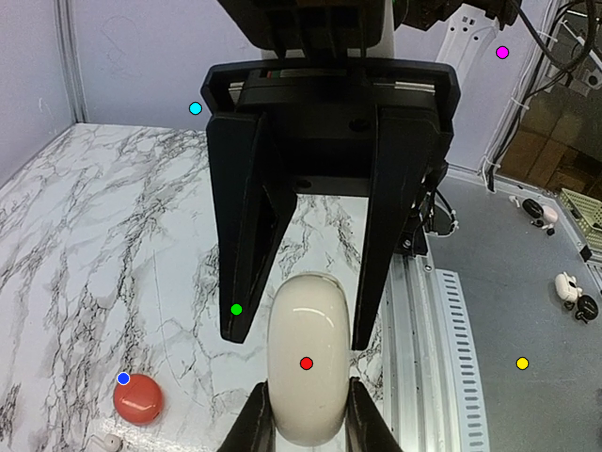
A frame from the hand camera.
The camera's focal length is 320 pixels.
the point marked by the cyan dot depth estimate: 64.4 cm
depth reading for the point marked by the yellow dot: 32.9 cm
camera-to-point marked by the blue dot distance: 24.5 cm
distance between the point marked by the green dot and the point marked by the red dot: 4.1 cm
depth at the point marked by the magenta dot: 47.7 cm
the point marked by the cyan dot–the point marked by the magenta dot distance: 66.3 cm
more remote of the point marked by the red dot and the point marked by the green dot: the point marked by the green dot
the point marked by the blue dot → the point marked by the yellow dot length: 46.6 cm
